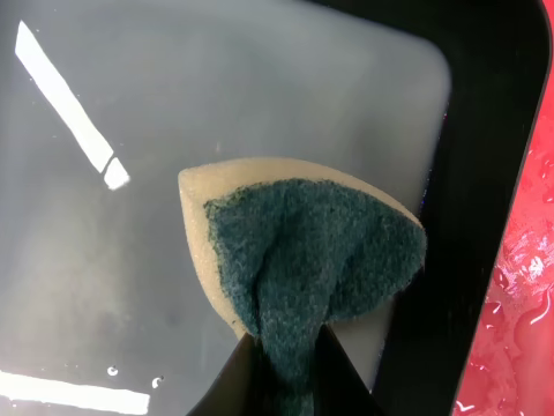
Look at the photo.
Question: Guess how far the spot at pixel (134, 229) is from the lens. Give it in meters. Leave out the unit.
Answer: 0.140

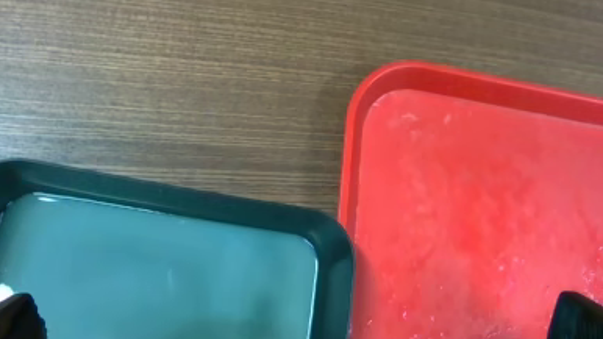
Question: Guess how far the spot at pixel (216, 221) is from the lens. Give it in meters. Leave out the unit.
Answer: 0.281

